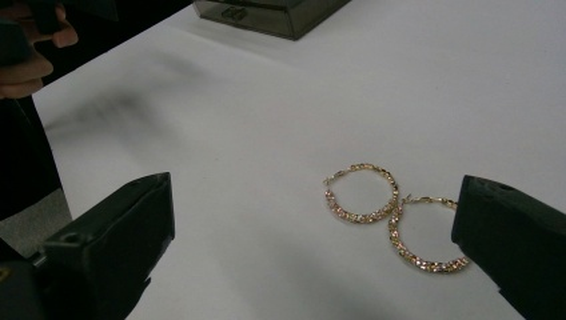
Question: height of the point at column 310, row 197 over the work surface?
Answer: The point at column 310, row 197 is 0.0 cm above the work surface.

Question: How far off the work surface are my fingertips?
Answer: The tool tip's height over the work surface is 6.7 cm.

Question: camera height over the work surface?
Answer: The camera is 15.4 cm above the work surface.

